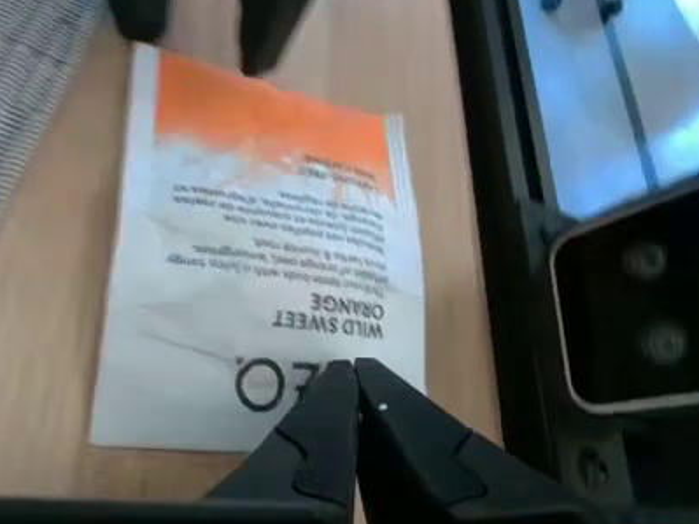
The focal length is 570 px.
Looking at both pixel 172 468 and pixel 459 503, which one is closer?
pixel 459 503

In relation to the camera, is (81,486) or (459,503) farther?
(81,486)

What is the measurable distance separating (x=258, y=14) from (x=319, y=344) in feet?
0.219

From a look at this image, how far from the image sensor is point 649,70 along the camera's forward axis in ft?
6.206

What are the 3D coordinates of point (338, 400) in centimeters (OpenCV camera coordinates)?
(-0.2, 2.1, 8.4)

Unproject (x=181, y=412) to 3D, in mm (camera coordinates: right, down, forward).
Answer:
(-32, 29, 104)

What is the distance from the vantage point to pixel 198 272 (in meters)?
0.114

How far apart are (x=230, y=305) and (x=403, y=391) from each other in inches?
1.73

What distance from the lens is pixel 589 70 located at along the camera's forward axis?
5.824ft

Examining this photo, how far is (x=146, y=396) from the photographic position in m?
0.102

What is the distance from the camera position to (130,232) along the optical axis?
11.0 cm

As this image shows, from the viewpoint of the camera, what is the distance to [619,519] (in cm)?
3.8

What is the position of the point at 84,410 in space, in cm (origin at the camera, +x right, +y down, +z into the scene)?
(-4.7, 2.7, 9.6)

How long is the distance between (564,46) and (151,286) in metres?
1.882

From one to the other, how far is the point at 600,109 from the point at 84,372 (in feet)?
6.079

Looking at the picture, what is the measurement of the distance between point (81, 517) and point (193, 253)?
8.6 cm

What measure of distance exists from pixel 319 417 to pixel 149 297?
1.93 inches

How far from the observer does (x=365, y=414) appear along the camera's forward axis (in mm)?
84

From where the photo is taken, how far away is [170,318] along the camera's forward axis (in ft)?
0.357

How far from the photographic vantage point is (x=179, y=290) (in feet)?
0.365
